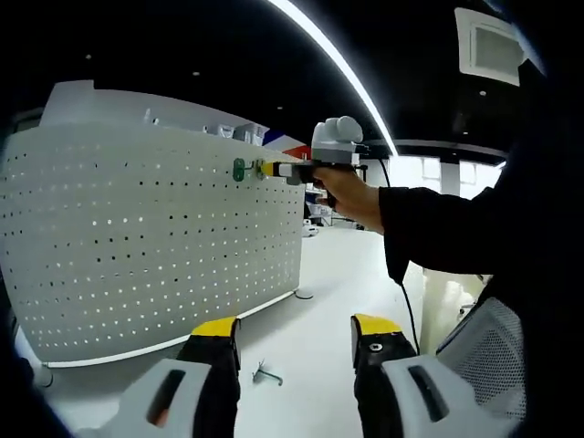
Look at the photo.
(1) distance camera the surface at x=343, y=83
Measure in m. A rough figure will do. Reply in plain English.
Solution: It's roughly 2.3 m from the lens.
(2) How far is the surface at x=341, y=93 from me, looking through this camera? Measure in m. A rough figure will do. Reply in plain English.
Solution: 2.7 m or so.
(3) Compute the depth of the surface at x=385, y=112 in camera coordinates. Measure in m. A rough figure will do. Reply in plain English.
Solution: Maybe 3.1 m.
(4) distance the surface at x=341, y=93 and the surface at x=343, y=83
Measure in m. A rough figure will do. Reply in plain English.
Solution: They're about 0.3 m apart.
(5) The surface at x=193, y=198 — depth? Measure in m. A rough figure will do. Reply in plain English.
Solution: Looks like 0.3 m.
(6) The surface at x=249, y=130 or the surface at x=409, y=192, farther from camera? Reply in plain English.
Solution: The surface at x=249, y=130 is farther.
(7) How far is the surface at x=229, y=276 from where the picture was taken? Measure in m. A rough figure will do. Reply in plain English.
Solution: The depth is 0.4 m.
